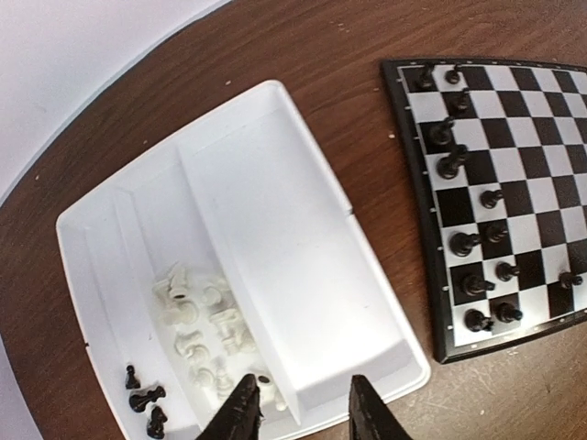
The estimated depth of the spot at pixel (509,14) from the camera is 27.4 cm.
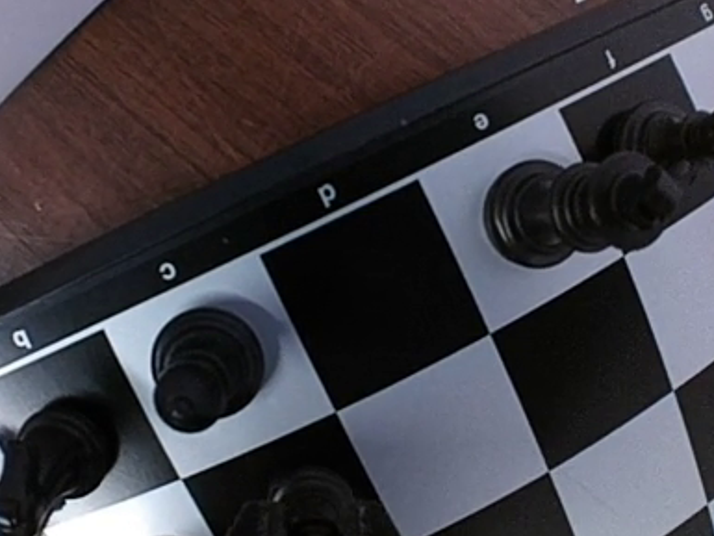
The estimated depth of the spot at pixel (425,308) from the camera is 11.4 cm.
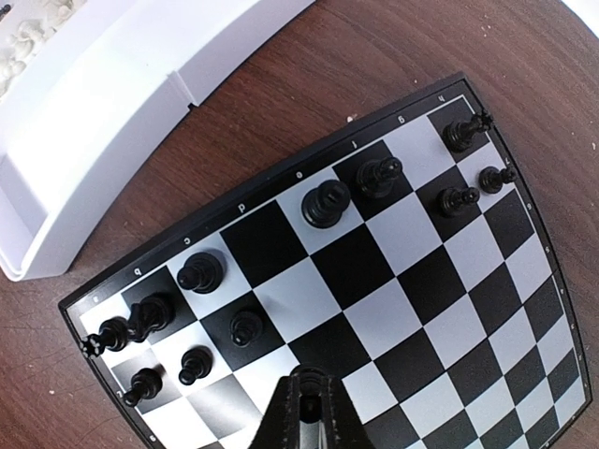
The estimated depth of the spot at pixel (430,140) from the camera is 16.0 cm.
